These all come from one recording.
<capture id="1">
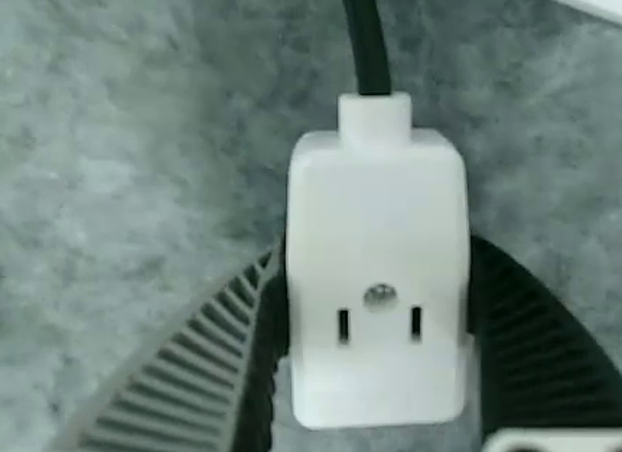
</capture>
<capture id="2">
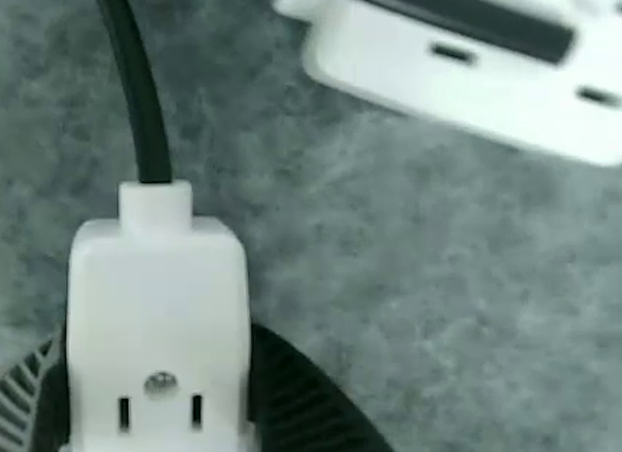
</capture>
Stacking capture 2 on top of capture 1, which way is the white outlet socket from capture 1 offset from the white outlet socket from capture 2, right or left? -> Right
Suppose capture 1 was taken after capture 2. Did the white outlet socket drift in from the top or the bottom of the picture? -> The bottom
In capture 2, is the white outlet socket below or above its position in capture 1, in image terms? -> Below
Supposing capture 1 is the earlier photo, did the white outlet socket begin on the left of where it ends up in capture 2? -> No
